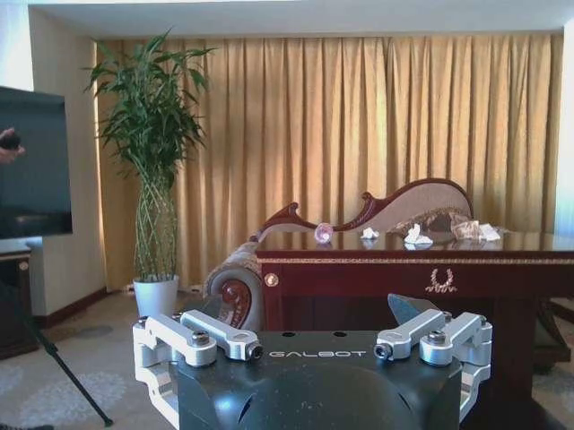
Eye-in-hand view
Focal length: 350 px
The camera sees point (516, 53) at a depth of 3.13 m.
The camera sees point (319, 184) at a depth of 3.24 m.
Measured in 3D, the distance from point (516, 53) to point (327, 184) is 2.04 m.
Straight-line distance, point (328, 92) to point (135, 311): 2.51 m.
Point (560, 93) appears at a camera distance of 3.06 m.
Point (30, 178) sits 2.26 m from the camera.
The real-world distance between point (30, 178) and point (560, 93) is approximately 4.20 m.
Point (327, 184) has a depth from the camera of 3.26 m.
